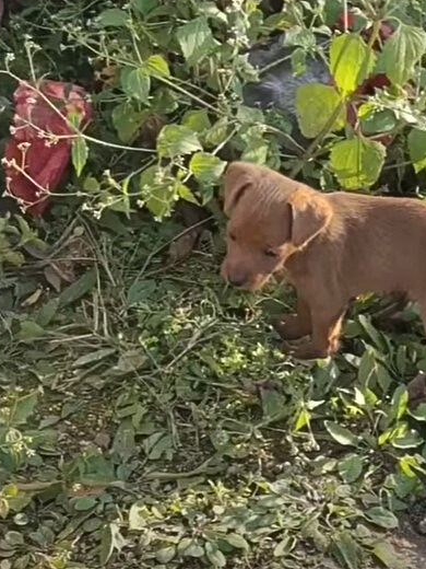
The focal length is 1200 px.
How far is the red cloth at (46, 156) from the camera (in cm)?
293.6
